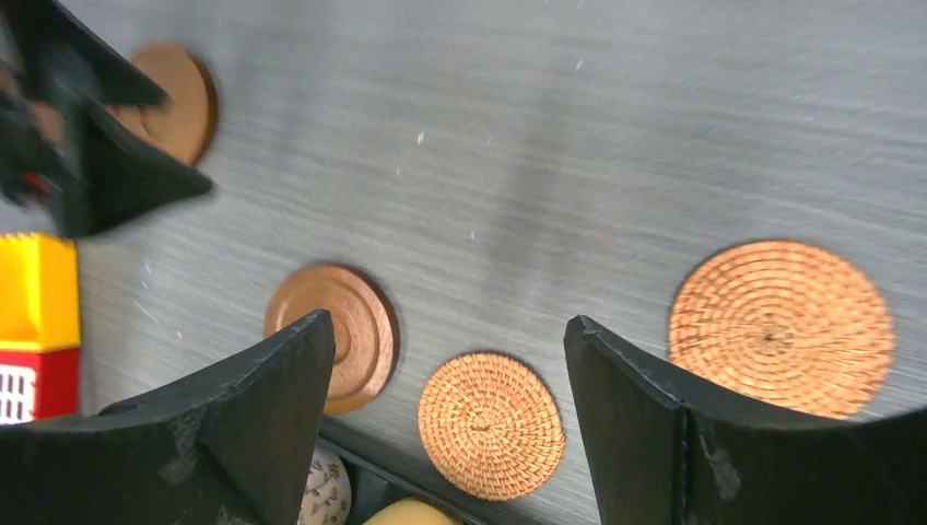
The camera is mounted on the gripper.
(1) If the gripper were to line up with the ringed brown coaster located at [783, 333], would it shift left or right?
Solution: right
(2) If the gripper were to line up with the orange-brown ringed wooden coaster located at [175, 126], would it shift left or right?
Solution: left
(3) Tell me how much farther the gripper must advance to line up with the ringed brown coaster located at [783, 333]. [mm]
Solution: about 56 mm
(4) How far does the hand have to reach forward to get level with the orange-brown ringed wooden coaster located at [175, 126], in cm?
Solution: about 25.2 cm
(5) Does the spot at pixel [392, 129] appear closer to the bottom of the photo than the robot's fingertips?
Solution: no
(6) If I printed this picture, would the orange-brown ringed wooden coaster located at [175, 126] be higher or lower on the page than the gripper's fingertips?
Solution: higher
